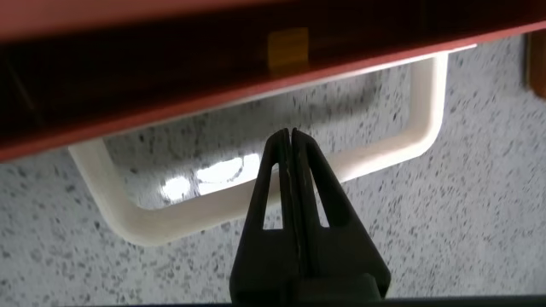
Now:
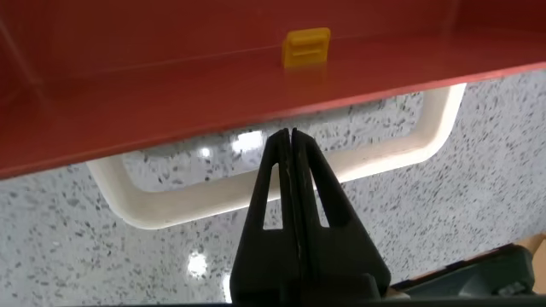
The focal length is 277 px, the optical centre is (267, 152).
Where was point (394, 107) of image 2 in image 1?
[382, 234]
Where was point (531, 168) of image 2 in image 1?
[512, 251]
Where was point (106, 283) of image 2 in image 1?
out of view
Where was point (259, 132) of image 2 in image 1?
hidden
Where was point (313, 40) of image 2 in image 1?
moved
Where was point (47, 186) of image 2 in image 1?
out of view
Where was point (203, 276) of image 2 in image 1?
out of view
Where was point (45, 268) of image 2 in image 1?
out of view
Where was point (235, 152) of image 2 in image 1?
hidden
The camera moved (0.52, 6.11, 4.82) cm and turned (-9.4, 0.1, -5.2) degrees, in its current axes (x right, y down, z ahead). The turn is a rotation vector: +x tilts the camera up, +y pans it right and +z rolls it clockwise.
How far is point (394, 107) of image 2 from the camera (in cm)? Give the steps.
In image 1: (382, 234)
Lens distortion: small
Corrected for the turn = (382, 234) rotated by (9.4, -0.1, 5.2) degrees = (372, 196)
Shift in y = 196 - 107 = 89 px
Pixels from centre = 196 - 152 = 44 px
Depth = (focal length * move down - pixels from centre * move ahead) / shift = (277 * 6.11 - 44 * 4.82) / 89 = (1692.47 - 212.08) / 89 = 1480.39 / 89 = 16.6 cm
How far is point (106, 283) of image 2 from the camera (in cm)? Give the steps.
In image 1: out of view, so can't triangulate
Depth: about 16.4 cm
